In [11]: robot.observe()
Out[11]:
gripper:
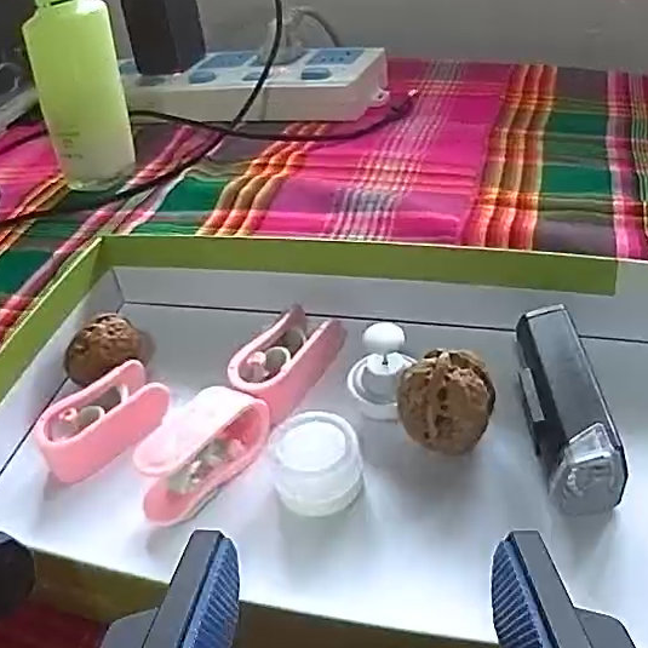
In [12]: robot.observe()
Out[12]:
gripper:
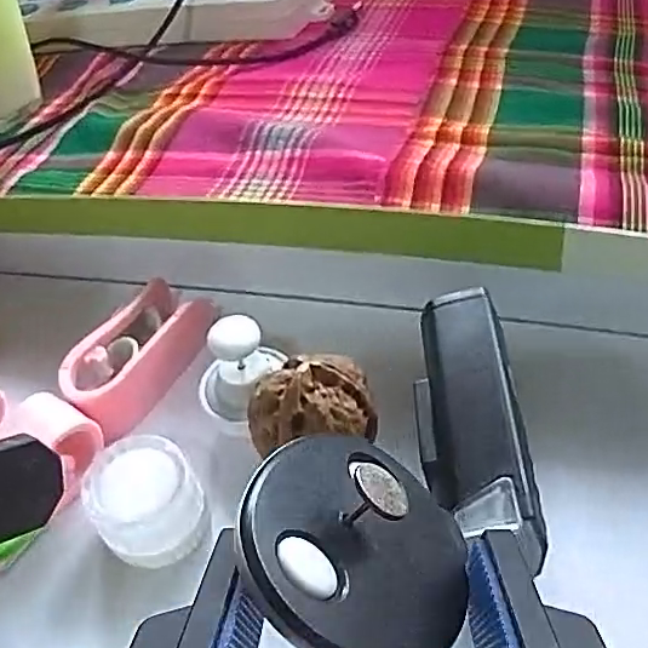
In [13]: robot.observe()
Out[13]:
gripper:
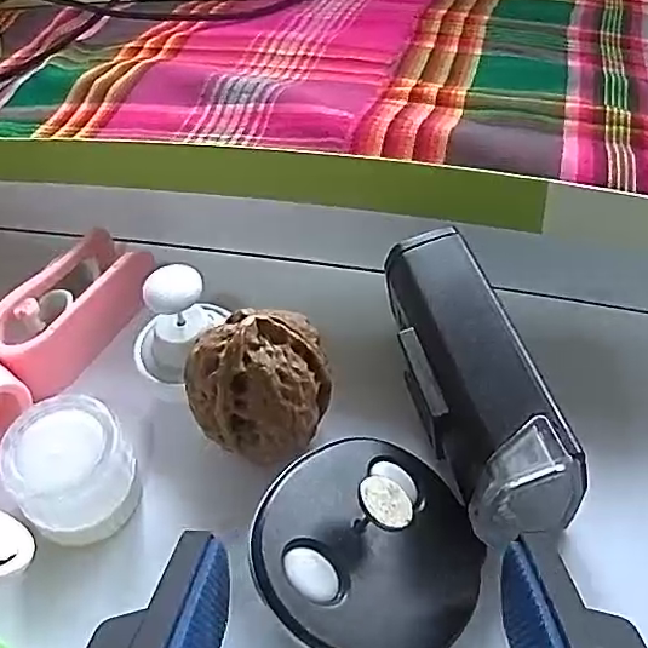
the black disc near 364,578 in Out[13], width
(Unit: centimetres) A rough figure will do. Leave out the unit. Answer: 4
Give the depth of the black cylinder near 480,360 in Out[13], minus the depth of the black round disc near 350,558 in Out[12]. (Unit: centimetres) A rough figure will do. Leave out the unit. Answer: 3
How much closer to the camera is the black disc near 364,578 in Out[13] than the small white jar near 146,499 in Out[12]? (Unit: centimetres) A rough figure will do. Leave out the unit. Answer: 4
